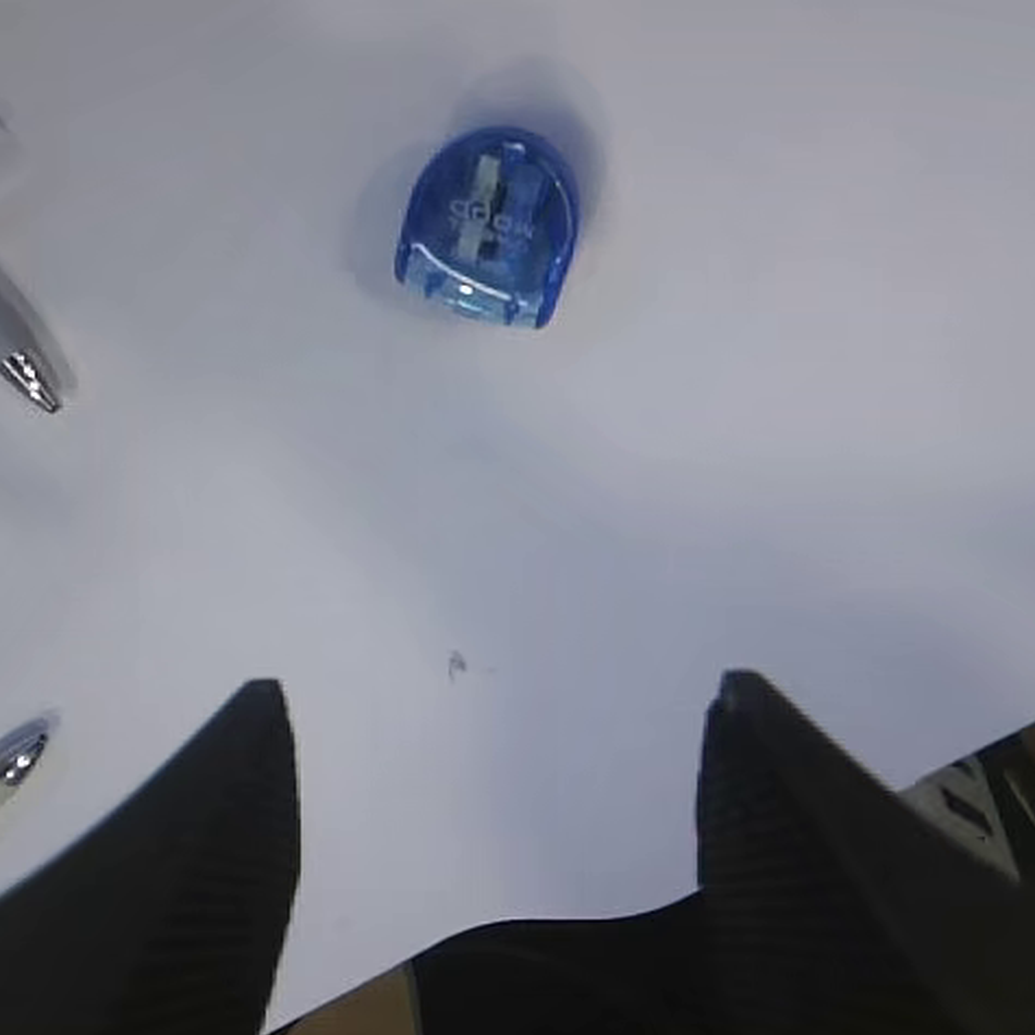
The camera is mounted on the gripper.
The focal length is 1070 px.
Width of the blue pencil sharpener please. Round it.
4 cm.
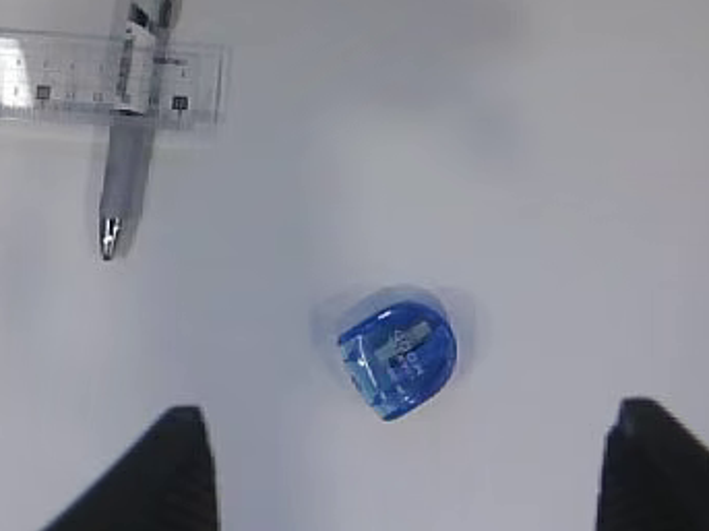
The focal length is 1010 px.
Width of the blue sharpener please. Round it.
4 cm.
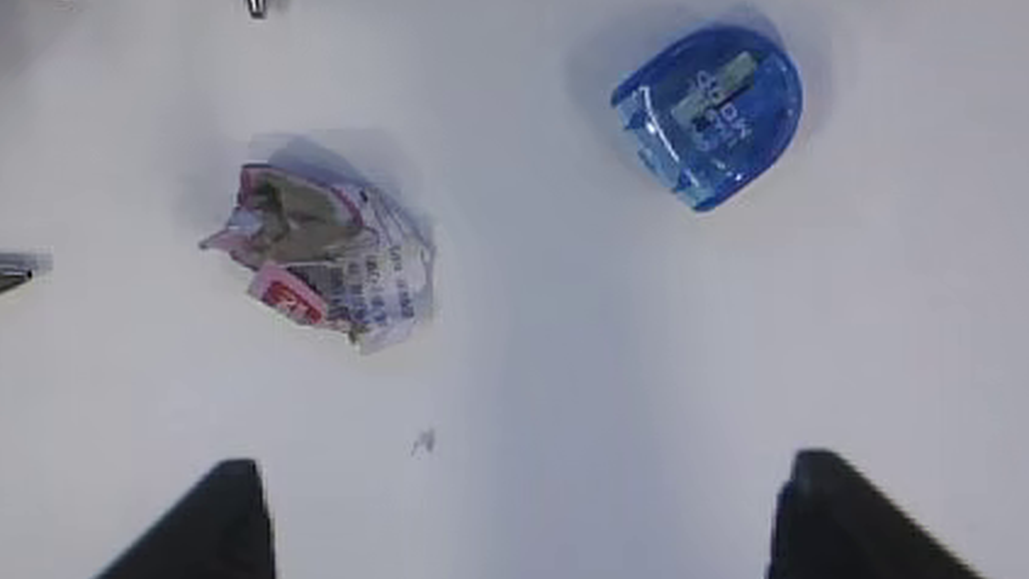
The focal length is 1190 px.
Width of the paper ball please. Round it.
4 cm.
